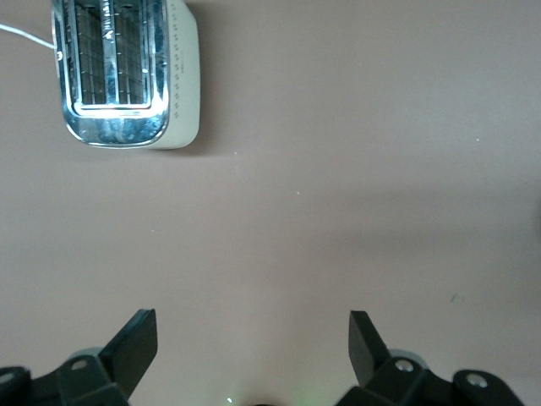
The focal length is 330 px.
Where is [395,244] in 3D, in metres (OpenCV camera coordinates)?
(0.236, 0.072, 0.631)

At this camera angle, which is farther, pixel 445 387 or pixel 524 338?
pixel 524 338

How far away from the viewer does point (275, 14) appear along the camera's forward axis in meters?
0.58

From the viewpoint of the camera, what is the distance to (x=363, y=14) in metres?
0.57

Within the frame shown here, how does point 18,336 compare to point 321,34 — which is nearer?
point 321,34

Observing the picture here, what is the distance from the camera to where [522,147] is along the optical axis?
23.30 inches

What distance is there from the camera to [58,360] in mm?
708

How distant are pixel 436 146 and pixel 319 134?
0.712 ft

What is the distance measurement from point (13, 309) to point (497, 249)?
0.99 m

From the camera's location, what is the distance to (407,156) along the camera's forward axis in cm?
60.5

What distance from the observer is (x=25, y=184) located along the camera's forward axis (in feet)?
2.13

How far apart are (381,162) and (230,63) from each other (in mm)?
332

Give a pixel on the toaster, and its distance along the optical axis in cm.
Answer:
[128,71], 46.2 cm

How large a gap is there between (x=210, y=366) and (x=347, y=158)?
1.687 ft

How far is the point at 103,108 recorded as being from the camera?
444 mm

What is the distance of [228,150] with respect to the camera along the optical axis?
61.9 cm

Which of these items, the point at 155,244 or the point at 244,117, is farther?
the point at 155,244

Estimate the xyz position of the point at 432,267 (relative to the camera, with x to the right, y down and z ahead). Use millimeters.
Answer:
(310, 119, 635)
